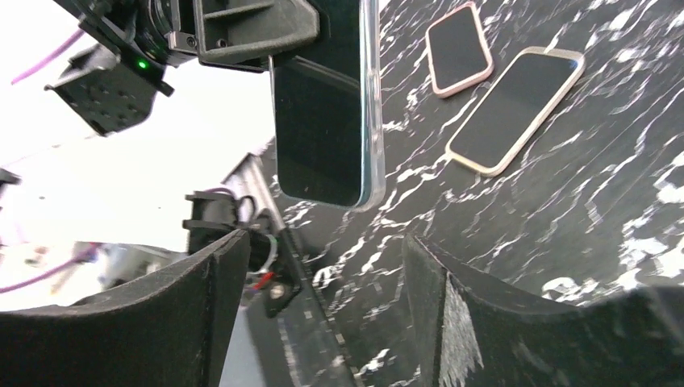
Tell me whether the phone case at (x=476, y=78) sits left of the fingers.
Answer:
no
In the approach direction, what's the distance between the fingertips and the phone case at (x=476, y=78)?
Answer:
30.5 centimetres
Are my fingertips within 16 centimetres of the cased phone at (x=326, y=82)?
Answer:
yes
